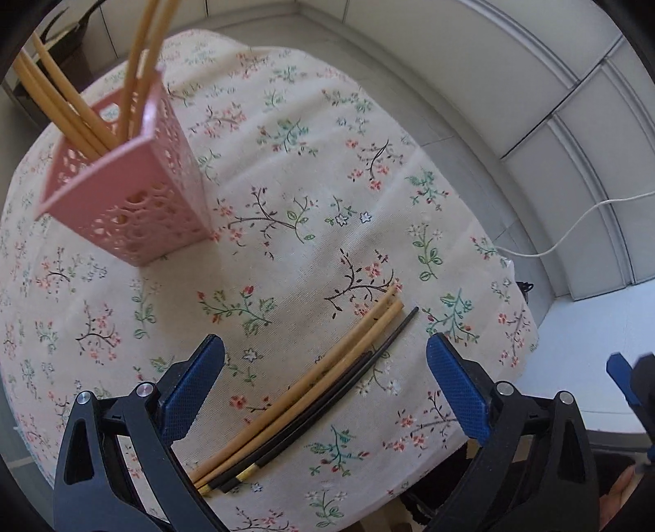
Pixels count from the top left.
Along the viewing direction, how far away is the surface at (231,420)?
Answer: 13.7 centimeters
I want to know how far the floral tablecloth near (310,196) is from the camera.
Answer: 18.3 centimeters
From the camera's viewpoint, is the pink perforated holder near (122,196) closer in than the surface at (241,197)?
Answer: Yes
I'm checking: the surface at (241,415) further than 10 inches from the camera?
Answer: No
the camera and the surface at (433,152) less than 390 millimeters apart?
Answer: No
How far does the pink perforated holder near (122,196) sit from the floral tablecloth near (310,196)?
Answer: 13.0 centimeters
